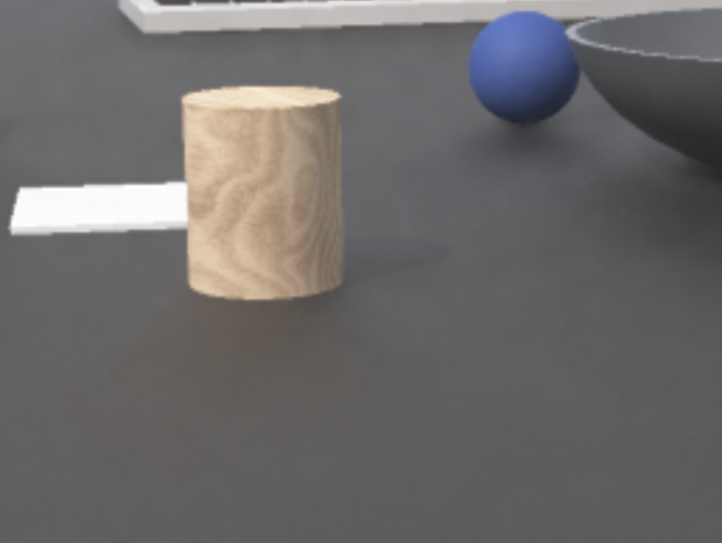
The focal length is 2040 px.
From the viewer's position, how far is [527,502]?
0.334m

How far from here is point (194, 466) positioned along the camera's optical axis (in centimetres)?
35.6

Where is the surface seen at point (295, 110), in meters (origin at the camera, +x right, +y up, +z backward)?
(-0.015, 0.037, -0.468)

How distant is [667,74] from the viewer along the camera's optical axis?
1.905 feet

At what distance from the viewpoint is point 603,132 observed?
0.708m

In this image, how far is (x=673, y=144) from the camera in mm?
614

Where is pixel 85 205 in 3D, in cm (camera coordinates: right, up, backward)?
(-7.8, 1.9, -58.0)

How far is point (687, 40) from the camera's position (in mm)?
702

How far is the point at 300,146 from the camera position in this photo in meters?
0.470

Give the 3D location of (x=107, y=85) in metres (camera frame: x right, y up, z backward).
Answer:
(-0.104, 0.077, -0.847)

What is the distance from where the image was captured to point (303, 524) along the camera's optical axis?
325 millimetres

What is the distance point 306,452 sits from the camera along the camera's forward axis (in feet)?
1.189
